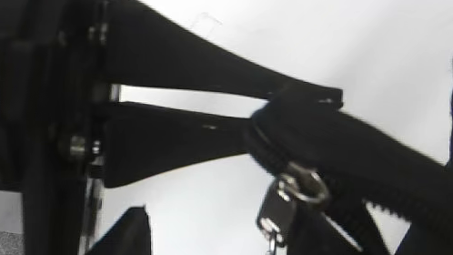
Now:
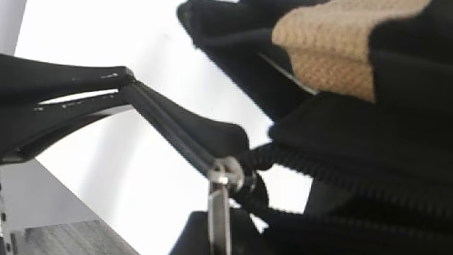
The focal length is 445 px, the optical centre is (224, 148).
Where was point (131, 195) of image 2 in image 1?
hidden
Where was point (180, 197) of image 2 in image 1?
[204, 253]
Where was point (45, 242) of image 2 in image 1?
out of view
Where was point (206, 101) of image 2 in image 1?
hidden
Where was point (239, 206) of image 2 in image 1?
moved
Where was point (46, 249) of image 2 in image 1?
out of view
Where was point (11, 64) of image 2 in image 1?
[186, 40]
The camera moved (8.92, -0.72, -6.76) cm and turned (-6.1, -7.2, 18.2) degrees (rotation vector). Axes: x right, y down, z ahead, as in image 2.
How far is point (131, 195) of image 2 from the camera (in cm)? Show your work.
In image 1: hidden, so can't triangulate
Depth by eye ≈ 46.2 cm
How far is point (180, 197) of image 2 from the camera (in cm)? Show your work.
In image 1: (204, 253)
Lens distortion: small
Corrected for the turn = (204, 253) rotated by (6.1, 7.2, -18.2) degrees = (285, 197)
Shift in x = 285 − 180 = 105 px
Pixels from centre = 285 − 224 = 61 px
Depth = (focal length × move right − pixels from centre × move ahead) ÷ shift = (445 × 8.92 − 61 × (-6.76)) ÷ 105 = (3969.4 − (-412.36)) ÷ 105 = 4381.76 ÷ 105 = 41.7 cm
